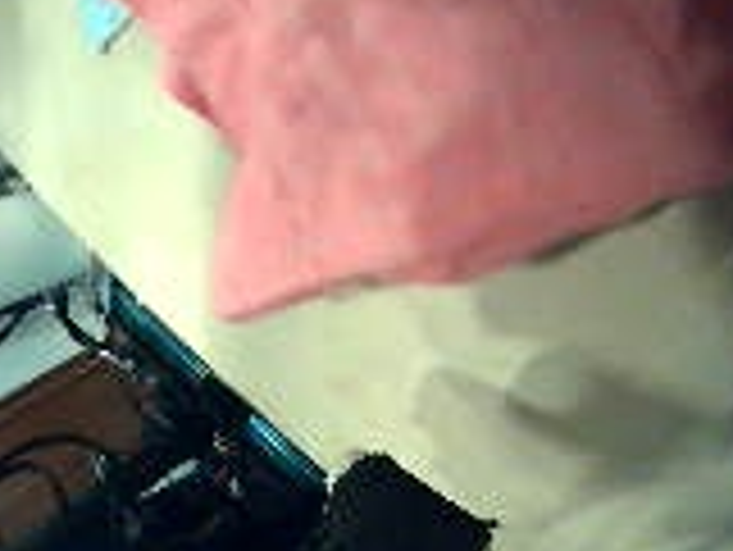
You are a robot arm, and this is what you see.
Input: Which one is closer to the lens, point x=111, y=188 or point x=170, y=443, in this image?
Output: point x=111, y=188
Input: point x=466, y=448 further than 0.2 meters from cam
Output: no
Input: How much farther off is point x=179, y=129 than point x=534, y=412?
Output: 0.021 meters
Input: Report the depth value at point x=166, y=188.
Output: 0.125 meters
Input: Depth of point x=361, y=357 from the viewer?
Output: 0.111 meters
